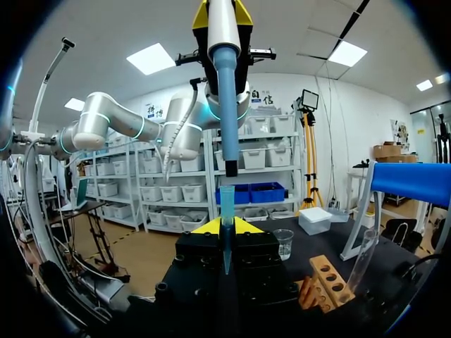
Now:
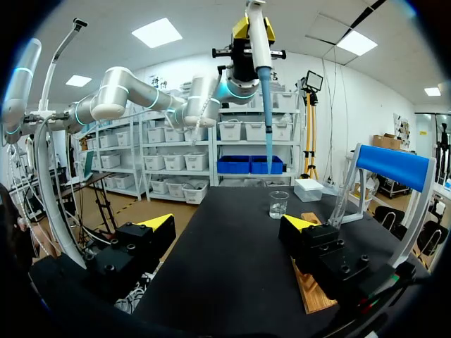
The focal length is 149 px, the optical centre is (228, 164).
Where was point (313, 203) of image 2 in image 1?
[322, 234]
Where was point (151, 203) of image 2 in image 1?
[148, 234]
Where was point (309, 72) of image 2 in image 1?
[304, 90]
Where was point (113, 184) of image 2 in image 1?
[111, 213]
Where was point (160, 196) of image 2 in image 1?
[158, 228]
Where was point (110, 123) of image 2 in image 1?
[107, 151]
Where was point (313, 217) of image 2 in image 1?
[325, 261]
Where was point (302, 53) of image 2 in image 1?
[296, 72]
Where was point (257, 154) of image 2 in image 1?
[257, 182]
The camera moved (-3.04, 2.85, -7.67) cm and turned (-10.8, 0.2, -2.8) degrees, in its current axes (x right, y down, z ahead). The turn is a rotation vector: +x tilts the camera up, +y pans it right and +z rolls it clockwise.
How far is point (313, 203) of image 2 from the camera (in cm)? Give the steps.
Same point in image 1: (322, 234)
Lens distortion: too large to triangulate
Estimated depth ≈ 54.9 cm
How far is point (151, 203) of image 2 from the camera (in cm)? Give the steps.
Same point in image 1: (148, 234)
Lens distortion: too large to triangulate
Estimated depth ≈ 214.4 cm
